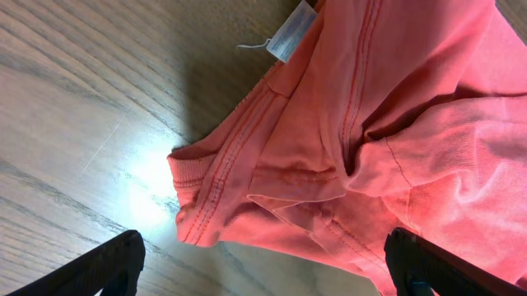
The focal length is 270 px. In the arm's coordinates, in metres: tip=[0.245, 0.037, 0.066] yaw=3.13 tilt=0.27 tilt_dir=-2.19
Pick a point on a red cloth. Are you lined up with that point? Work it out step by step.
Red cloth: pixel (370, 142)
Spot straight below the gripper: (246, 178)
Offset right in the picture ≈ 0.070 m
Offset up in the picture ≈ 0.024 m
Picture right, in the arm's axes = (cos(yaw), sin(yaw)) = (cos(3.13), sin(3.13)) = (-1.000, 0.012)
Picture up, in the arm's axes = (-sin(yaw), cos(yaw)) = (-0.012, -1.000)
Move = offset right * picture right + offset up * picture up = 0.070 * (-1.000, 0.012) + 0.024 * (-0.012, -1.000) = (-0.070, -0.023) m
Goal = tip + move = (0.245, 0.037) + (-0.070, -0.023) = (0.175, 0.014) m
Distance to move = sqrt((-0.070)^2 + (-0.023)^2) = 0.074 m
Lined up (within 0.02 m)? 0.074 >= 0.02, so no
